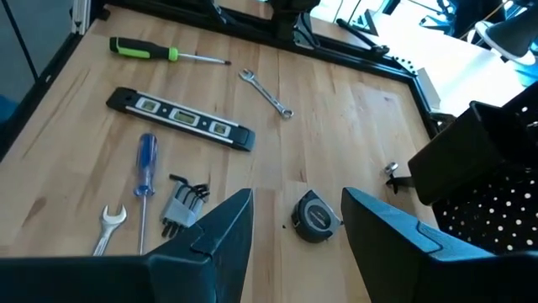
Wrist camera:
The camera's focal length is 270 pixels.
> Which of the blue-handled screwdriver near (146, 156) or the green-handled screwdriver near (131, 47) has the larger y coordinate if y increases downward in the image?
the blue-handled screwdriver
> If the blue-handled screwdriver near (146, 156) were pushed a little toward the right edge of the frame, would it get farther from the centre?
no
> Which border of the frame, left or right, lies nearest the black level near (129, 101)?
left
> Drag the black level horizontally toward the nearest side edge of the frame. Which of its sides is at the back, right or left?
right
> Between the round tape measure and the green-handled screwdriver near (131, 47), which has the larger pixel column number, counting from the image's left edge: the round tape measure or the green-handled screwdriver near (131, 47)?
the round tape measure
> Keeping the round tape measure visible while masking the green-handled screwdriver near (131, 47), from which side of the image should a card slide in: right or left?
left
